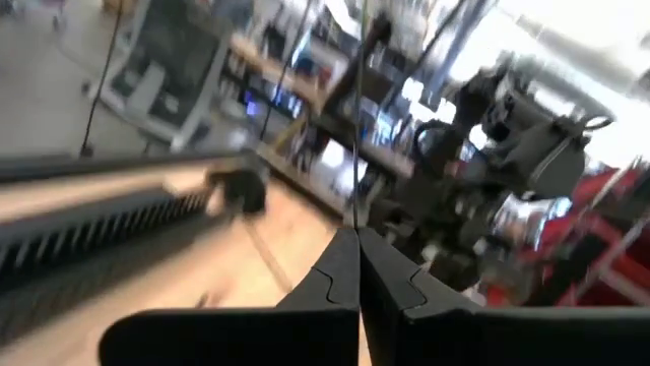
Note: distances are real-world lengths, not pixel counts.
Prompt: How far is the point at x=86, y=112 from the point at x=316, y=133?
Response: 1.96 m.

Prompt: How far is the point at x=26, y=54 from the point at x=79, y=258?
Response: 3.21 m.

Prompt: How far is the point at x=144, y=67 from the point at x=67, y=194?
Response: 1.49 m.

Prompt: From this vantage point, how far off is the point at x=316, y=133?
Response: 1.25 m.

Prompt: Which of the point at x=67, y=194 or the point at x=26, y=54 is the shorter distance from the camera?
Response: The point at x=67, y=194.

